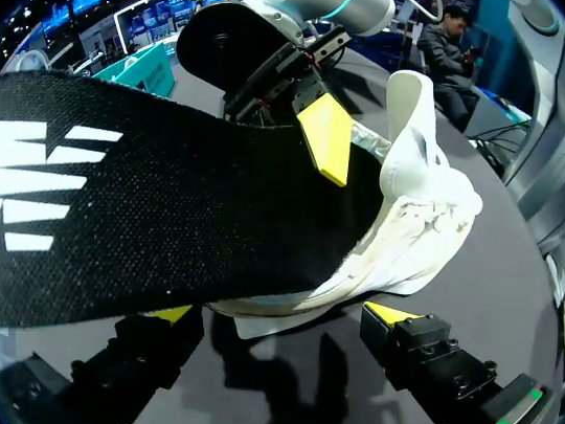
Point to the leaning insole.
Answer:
(122, 185)

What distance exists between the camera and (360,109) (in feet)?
1.165

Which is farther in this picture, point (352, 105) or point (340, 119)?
point (352, 105)

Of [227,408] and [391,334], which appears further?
[227,408]

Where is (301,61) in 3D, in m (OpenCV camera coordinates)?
(0.011, -0.098, 0.120)

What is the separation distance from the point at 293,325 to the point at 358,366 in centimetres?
6.8

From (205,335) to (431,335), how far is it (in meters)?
0.172

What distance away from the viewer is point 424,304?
16.5 centimetres

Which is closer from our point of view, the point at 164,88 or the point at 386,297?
the point at 386,297

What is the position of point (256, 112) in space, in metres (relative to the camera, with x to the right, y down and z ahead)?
(-0.020, -0.074, 0.153)

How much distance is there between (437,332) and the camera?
0.187 feet

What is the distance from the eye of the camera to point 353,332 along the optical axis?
0.522 feet

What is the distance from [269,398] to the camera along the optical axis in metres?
0.130

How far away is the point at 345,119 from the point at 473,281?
22.9cm

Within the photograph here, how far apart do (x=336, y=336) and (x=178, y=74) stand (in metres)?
0.774

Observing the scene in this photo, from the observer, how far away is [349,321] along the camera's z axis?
165mm

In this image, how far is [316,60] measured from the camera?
125mm

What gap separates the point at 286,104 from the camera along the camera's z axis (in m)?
0.144
